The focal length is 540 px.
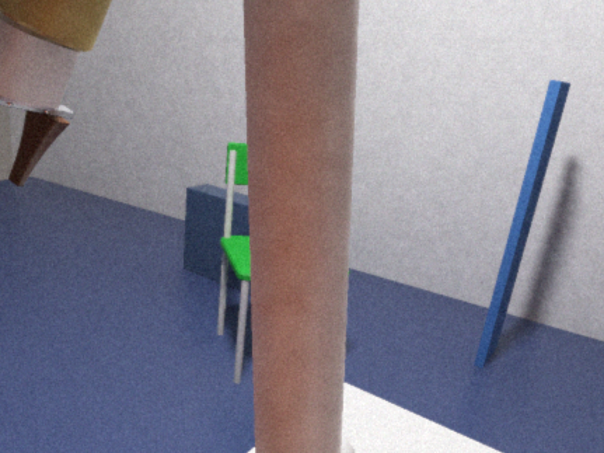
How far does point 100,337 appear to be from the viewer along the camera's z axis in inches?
88.81

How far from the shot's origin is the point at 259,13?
0.351m

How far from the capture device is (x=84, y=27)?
1.367 feet

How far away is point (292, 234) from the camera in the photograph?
0.382 meters

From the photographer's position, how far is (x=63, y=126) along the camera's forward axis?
0.476m

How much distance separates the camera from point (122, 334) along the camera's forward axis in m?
2.298

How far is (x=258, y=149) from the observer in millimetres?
376

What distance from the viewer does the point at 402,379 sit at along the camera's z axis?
86.88 inches

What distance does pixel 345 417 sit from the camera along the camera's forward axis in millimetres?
798
